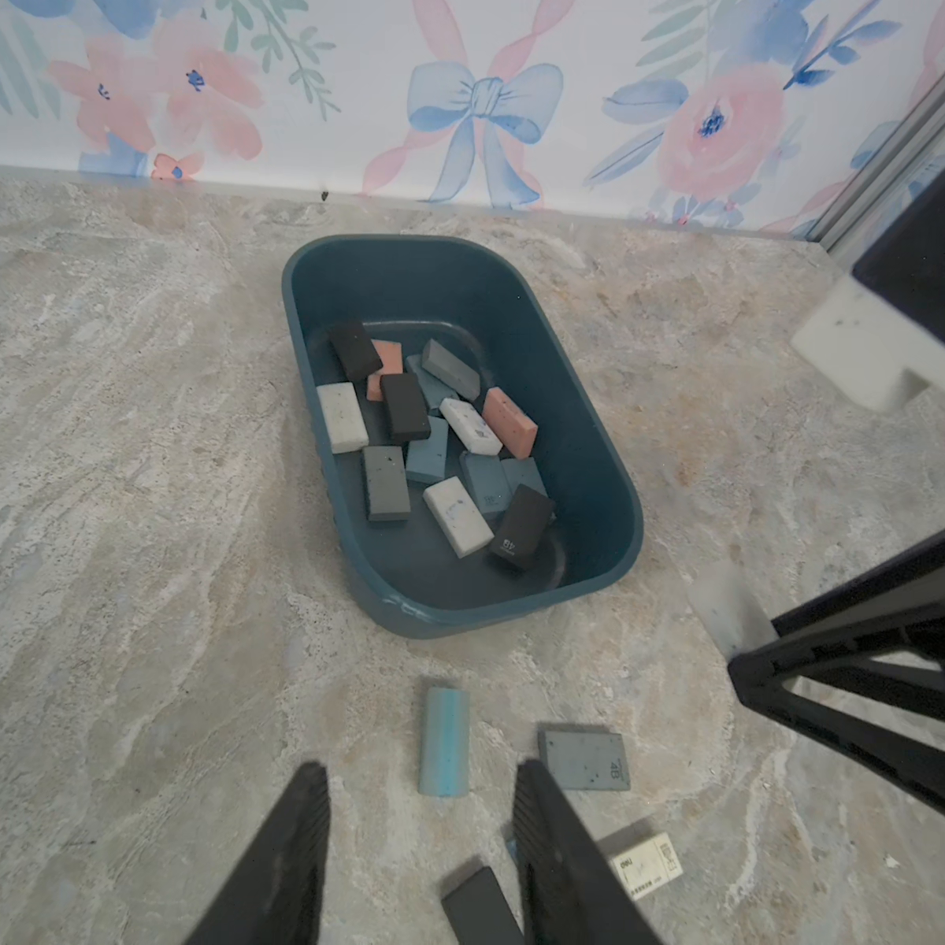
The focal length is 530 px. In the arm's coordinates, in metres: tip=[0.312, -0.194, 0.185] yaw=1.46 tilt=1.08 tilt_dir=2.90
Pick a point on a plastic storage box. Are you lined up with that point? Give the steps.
Plastic storage box: pixel (572, 426)
Where the gripper would land if lowered straight down: (333, 833)
Error right in the image ~ 0.122 m
Error up in the image ~ 0.196 m
Image right, in the arm's axes = (cos(yaw), sin(yaw)) = (cos(1.46), sin(1.46)) = (0.111, 0.994)
Image up, in the arm's axes = (-sin(yaw), cos(yaw)) = (-0.994, 0.111)
Move = error right * image right + error up * image up = 0.122 * (0.111, 0.994) + 0.196 * (-0.994, 0.111) = (-0.181, 0.143) m
New position = tip + move = (0.312, -0.194) + (-0.181, 0.143) = (0.131, -0.051) m
Distance to move = sqrt((-0.181)**2 + 0.143**2) = 0.231 m
Lined up (within 0.02 m)? 0.231 >= 0.02, so no
